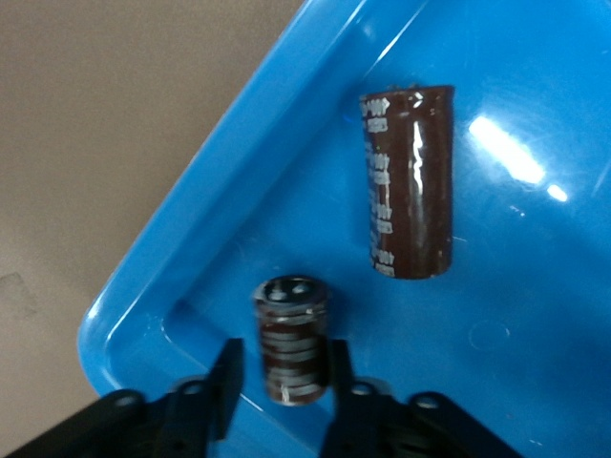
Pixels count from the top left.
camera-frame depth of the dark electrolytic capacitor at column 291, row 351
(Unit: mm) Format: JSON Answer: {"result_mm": 132}
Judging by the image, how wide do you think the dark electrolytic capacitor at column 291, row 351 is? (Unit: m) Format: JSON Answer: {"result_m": 0.025}
